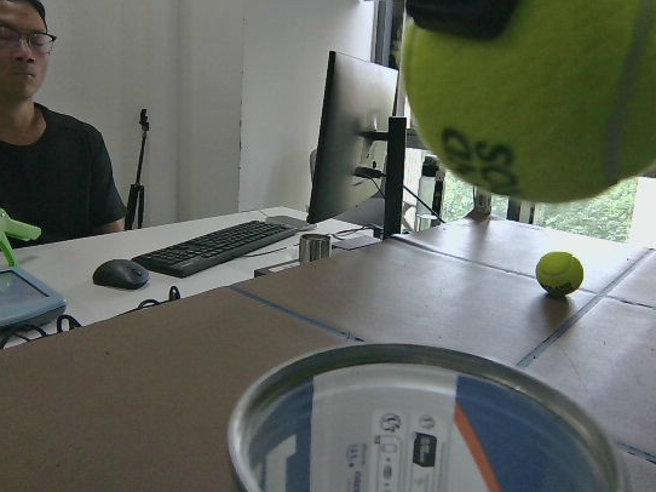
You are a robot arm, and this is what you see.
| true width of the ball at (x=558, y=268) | 6.2 cm |
